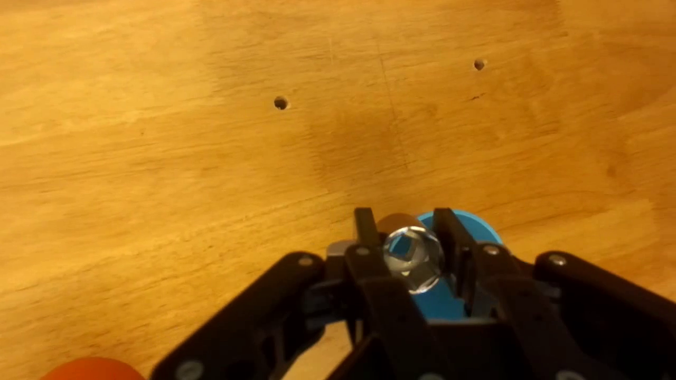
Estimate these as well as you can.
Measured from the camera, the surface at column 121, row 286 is 0.25 m away.
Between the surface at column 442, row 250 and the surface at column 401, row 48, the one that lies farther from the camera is the surface at column 401, row 48.
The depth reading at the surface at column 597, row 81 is 0.32 m.
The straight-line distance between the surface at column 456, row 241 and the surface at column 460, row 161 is 0.17 m.
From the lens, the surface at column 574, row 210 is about 0.32 m away.
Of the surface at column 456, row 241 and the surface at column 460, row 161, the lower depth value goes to the surface at column 456, row 241.
